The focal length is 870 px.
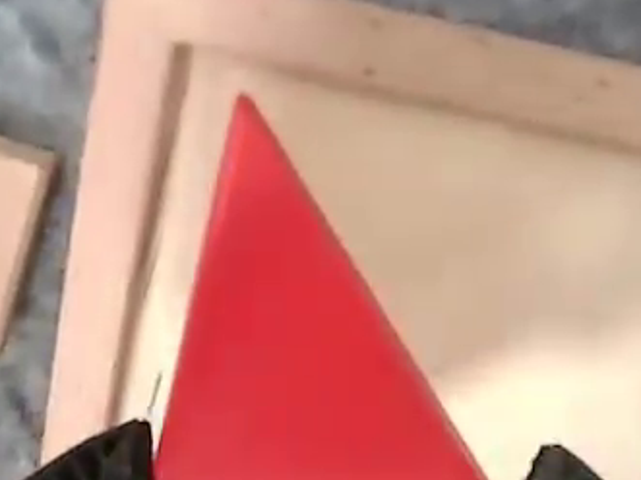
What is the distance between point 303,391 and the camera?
105 millimetres

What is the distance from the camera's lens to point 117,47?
0.119 metres

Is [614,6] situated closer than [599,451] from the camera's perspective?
Yes

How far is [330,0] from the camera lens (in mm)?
119

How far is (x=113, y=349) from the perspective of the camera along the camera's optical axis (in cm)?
13.6

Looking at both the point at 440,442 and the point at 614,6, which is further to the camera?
the point at 614,6

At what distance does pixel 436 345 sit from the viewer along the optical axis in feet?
0.471

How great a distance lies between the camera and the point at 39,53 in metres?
0.126

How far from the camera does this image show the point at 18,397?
145 millimetres

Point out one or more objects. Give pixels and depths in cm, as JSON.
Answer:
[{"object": "big red triangle", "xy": [281, 411], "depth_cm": 10.5}, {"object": "wooden tray", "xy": [113, 219], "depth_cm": 12.9}]

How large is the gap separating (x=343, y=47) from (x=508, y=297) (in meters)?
0.048

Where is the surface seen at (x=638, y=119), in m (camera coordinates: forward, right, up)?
(0.126, 0.043, 0.016)

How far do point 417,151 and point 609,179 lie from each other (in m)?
0.029

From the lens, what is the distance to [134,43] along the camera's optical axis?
119mm

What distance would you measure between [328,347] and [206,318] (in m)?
0.015

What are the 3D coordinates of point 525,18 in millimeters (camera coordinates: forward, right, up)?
(129, 29, 31)

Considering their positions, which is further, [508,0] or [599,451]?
[599,451]
